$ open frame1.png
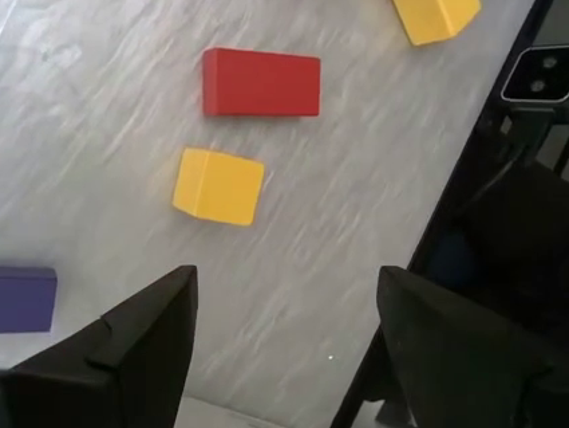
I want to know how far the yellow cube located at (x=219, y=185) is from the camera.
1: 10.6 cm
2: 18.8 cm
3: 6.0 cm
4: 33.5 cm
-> 2
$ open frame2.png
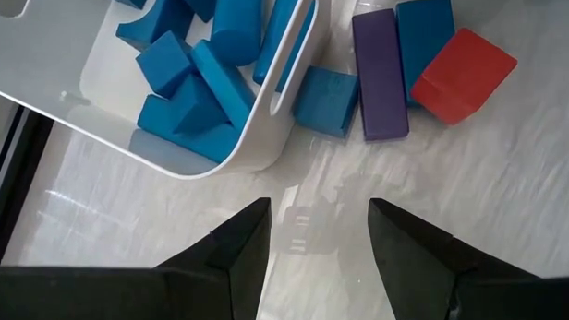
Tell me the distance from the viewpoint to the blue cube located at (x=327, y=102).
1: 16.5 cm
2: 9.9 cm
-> 1
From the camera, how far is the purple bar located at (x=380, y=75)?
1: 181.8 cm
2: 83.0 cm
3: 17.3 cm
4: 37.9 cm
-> 3
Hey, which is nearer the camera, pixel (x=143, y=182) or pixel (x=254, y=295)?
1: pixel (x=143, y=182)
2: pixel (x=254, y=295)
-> 2
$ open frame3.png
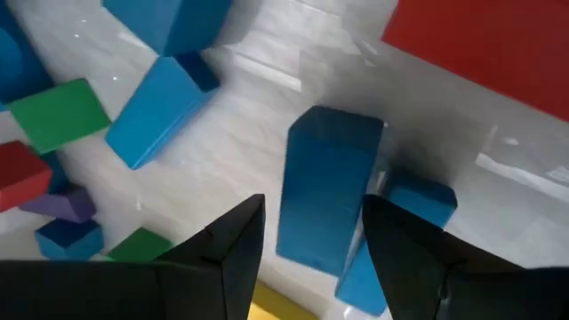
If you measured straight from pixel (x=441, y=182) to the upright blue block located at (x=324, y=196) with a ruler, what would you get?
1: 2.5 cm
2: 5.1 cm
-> 2
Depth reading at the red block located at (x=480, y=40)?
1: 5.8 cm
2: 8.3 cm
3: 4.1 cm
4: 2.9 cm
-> 2
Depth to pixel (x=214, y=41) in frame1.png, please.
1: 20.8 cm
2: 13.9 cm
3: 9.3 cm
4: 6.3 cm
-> 1
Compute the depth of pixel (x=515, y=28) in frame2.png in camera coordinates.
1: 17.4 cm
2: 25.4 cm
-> 1
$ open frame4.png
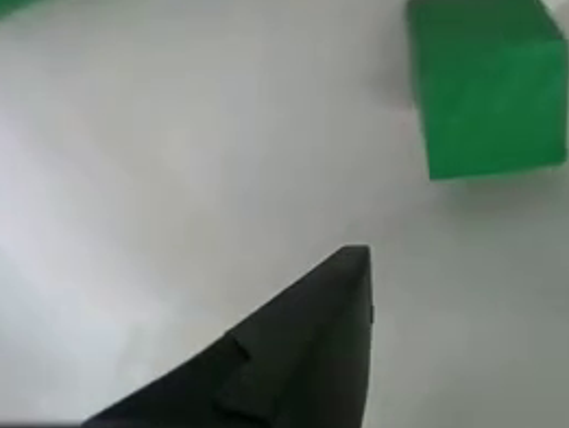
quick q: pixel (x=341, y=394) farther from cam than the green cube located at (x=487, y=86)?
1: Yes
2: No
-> 2
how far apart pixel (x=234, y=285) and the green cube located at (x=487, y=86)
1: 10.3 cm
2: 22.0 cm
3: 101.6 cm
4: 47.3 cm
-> 1
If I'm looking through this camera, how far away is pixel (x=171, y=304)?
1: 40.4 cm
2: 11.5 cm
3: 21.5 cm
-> 3
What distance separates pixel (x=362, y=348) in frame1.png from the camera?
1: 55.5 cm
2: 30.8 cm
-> 2
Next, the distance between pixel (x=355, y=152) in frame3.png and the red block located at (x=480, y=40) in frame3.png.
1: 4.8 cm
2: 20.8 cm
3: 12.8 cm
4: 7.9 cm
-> 1
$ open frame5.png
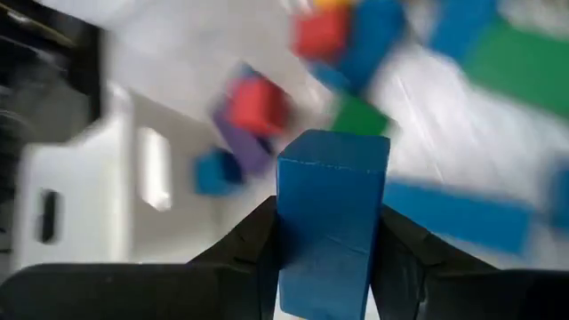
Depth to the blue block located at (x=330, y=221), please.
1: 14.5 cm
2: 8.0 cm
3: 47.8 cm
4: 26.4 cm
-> 2
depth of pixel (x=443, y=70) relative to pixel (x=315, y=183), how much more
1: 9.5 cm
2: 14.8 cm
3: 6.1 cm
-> 1
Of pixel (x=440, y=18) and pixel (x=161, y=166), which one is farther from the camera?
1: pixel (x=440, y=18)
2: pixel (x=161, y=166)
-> 2
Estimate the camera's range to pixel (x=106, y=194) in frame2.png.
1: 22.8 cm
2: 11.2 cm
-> 1
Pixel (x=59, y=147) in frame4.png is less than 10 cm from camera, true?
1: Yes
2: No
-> 2
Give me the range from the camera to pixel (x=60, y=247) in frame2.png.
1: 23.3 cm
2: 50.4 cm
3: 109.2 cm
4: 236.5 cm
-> 1
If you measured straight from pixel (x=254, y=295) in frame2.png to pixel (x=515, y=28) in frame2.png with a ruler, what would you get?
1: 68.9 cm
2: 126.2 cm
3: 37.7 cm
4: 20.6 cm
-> 4
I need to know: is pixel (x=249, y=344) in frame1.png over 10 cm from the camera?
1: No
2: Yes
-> 2
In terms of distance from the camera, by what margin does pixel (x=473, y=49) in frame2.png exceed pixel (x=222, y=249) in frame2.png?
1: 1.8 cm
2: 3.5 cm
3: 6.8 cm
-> 3
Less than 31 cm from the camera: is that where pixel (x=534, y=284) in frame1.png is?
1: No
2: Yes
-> 1
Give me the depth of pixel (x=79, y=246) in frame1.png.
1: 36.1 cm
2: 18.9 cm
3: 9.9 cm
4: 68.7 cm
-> 2
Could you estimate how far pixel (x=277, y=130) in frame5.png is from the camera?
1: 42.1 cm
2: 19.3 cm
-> 2
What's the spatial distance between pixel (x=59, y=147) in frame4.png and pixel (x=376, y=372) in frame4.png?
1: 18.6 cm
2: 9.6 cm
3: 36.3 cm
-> 2
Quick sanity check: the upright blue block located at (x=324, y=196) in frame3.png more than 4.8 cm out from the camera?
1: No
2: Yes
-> 2
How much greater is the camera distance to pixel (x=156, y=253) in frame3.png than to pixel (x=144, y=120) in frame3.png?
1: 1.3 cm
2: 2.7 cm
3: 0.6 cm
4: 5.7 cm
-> 4
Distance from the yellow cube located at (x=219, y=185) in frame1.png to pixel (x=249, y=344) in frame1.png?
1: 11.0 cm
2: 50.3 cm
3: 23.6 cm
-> 1
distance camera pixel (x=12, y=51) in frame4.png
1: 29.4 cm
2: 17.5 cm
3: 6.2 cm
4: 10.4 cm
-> 2
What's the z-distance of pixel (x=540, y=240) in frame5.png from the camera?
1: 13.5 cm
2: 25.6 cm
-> 1
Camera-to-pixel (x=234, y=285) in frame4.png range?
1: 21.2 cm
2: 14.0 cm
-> 1
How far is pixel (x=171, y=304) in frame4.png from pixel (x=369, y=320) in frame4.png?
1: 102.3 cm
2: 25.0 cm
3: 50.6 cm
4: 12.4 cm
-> 4
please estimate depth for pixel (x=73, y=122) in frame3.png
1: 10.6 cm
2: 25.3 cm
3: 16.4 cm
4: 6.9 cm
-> 3
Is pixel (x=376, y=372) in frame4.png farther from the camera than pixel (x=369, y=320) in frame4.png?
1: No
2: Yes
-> 2
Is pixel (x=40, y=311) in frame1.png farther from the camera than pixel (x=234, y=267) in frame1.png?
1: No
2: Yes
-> 1
